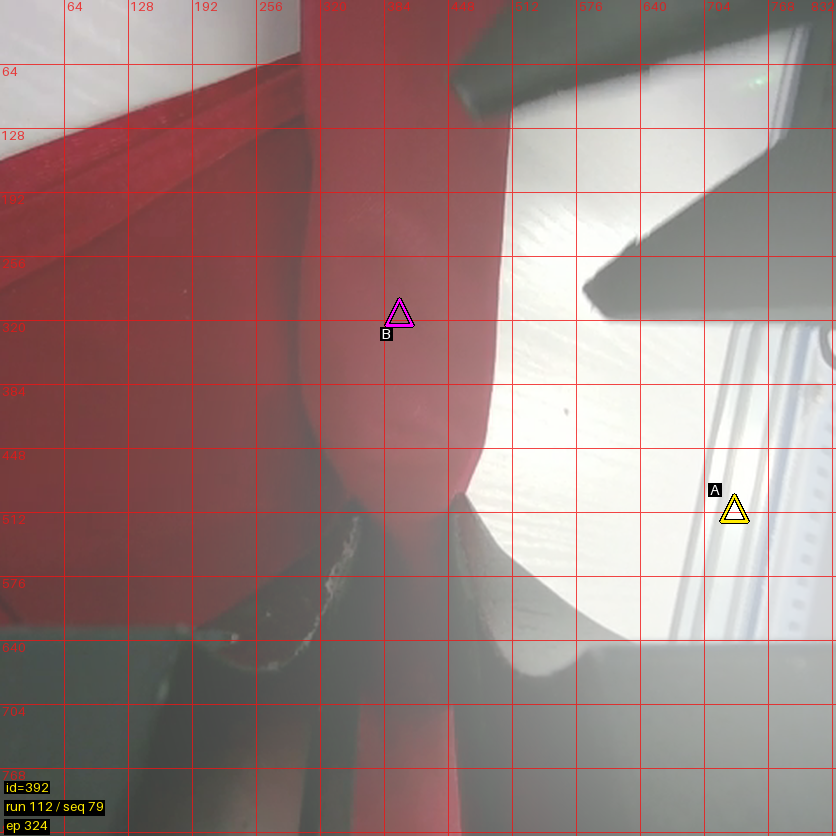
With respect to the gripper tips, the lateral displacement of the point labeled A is 14 cm right.
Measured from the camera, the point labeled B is 14 cm away.
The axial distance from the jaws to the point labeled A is 7 cm.
